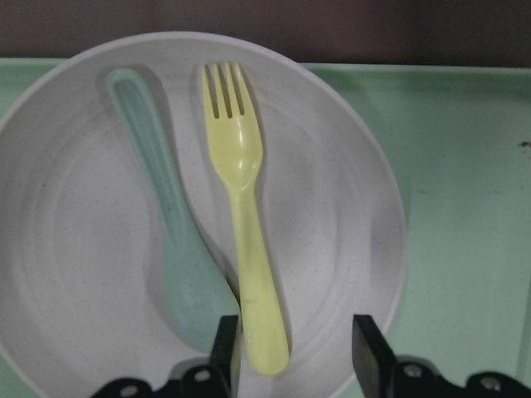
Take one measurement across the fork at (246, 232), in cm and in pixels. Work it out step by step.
True size ≈ 15.5 cm
Opposite edges: (224, 73), (267, 374)
Apparent size = √((267 - 224)² + (374 - 73)²) = 304 px
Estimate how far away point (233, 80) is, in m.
0.172
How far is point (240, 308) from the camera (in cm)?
20.3
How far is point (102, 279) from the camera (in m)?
0.195
